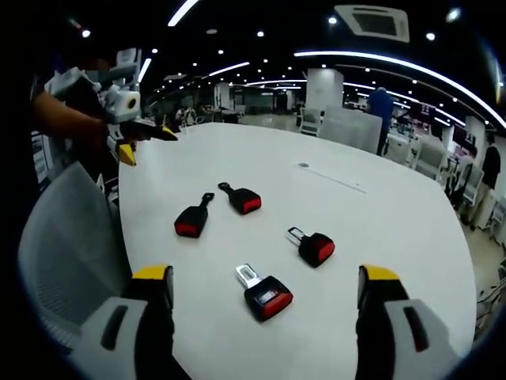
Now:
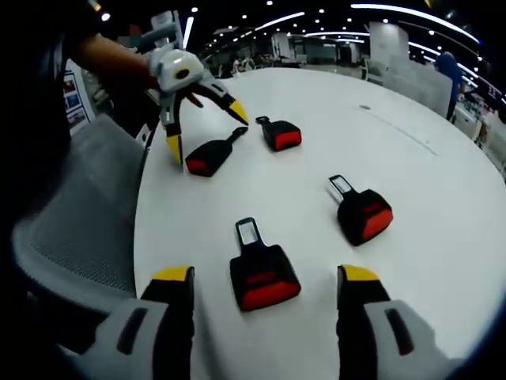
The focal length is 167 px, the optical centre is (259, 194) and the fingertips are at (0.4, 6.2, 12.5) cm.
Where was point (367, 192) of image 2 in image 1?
[315, 235]
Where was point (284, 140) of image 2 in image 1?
[249, 206]
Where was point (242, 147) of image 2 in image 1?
[215, 212]
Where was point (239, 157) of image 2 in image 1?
[216, 220]
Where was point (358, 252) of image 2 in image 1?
[318, 270]
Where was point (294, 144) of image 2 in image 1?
[256, 208]
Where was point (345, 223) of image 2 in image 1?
[305, 256]
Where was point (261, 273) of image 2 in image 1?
[268, 292]
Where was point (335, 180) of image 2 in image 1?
[292, 231]
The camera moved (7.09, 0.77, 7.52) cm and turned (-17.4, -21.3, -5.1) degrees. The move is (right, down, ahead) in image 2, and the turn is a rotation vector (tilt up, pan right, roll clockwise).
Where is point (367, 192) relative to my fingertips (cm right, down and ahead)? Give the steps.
Match in image 1: (315, 235)
Lens distortion: too large to triangulate
Estimated depth ~ 14.6 cm
Right of the camera ~ 11.1 cm
Down from the camera ~ -0.2 cm
Offset = (right, down, depth) - fingertips = (11.1, -0.2, 14.6) - (0.4, 6.2, 12.5) = (10.7, -6.4, 2.1) cm
Would closing now pinch that exact spot? no
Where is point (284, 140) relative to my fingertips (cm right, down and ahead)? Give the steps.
Match in image 1: (249, 206)
Lens distortion: small
Corrected for the turn = (249, 206) rotated by (17.4, 21.3, 5.1) degrees = (315, 155)
Shift in x = 315 - 284 = 31 px
Pixels from centre = 315 - 259 = 56 px
Depth = (focal length * move right - pixels from centre * move ahead) / shift = (167 * 7.09 - 56 * 7.52) / 31 = (1184.03 - 421.12) / 31 = 762.91 / 31 = 24.6 cm
Right of the camera ~ 3.8 cm
Down from the camera ~ -8.2 cm
Offset = (right, down, depth) - fingertips = (3.8, -8.2, 24.6) - (0.4, 6.2, 12.5) = (3.4, -14.4, 12.1) cm
Would closing now pinch that exact spot? no
